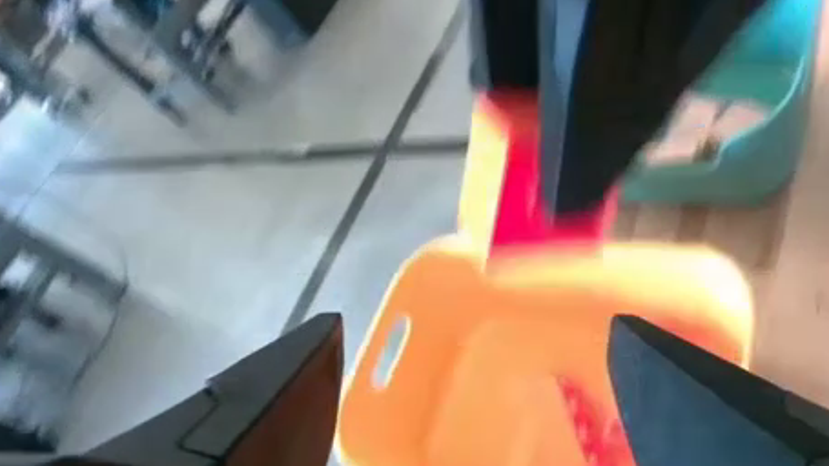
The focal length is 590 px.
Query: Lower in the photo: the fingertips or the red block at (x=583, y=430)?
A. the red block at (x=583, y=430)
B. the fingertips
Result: A.
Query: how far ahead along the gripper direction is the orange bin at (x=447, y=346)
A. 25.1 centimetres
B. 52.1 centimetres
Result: A.
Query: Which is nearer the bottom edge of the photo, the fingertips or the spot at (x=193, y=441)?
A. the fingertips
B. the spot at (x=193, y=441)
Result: B.
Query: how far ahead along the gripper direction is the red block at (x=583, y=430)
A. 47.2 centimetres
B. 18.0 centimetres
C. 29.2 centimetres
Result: B.
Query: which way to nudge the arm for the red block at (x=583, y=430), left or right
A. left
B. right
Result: B.
